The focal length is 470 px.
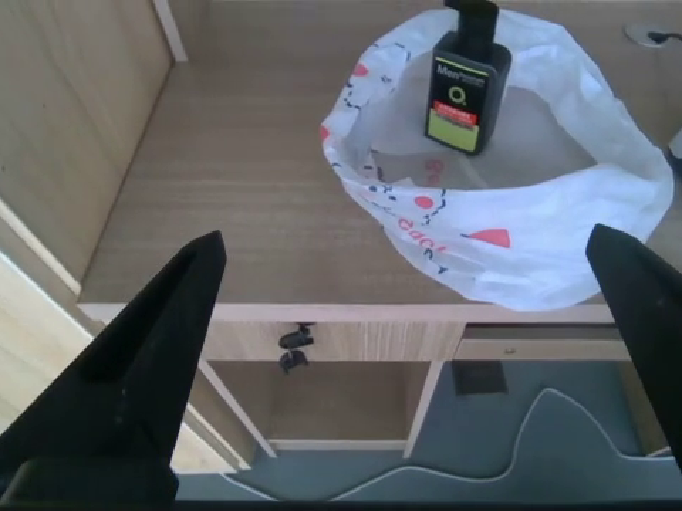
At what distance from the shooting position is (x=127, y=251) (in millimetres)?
408

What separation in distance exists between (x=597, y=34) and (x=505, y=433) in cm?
77.2

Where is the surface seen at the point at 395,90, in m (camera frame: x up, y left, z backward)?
(0.136, -0.046, -0.386)

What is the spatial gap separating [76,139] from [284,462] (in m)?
0.78

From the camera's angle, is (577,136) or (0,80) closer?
(0,80)

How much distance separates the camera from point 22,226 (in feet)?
1.07

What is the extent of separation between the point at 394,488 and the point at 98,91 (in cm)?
86.1

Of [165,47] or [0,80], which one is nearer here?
[0,80]

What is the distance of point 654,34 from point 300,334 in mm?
581

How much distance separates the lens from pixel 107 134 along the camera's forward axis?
430 mm

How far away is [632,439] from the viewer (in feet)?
3.14

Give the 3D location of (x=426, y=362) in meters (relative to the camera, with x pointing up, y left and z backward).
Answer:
(-0.137, -0.110, -0.582)

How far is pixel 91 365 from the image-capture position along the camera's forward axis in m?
0.09

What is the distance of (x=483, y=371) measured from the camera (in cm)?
105.7

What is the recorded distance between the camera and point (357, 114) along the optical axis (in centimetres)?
34.8

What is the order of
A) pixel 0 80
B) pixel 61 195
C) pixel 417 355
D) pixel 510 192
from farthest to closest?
pixel 417 355 → pixel 61 195 → pixel 0 80 → pixel 510 192

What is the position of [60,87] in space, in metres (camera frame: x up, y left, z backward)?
(0.128, 0.212, -0.365)

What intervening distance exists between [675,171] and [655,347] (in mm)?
452

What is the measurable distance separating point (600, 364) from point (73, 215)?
1089 millimetres

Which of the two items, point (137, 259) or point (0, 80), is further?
point (137, 259)

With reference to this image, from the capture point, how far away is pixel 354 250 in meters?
0.40

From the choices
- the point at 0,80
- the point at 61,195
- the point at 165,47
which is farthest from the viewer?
the point at 165,47

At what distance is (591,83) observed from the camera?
1.423 feet
